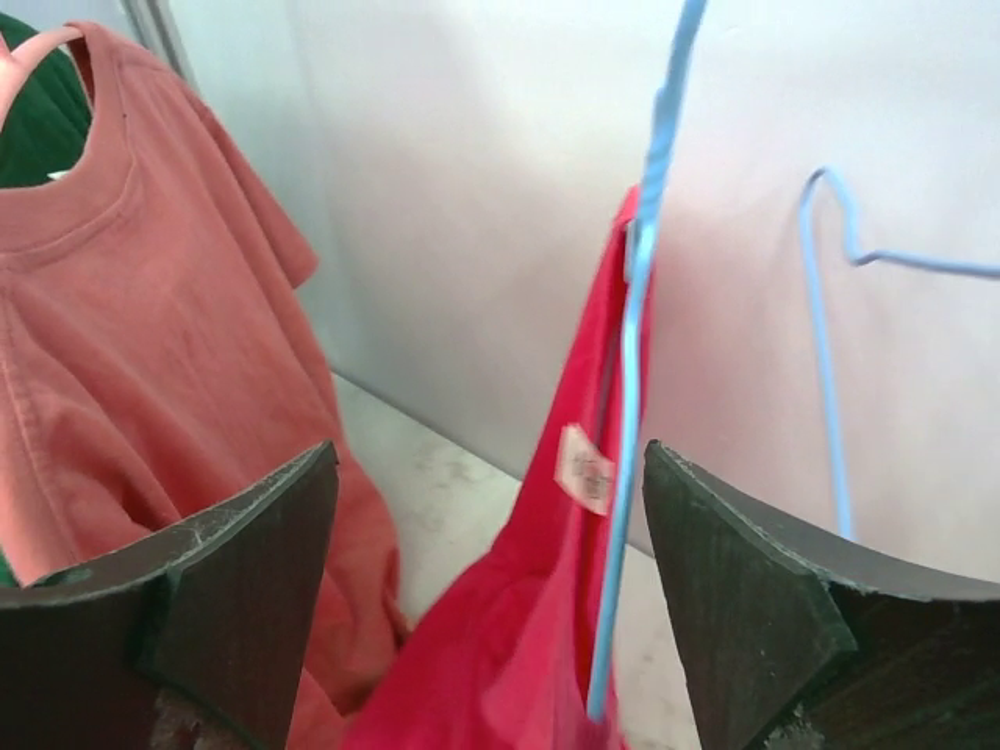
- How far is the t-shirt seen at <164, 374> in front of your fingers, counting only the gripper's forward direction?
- 11.6 centimetres
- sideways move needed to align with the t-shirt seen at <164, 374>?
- 16.2 centimetres to the left
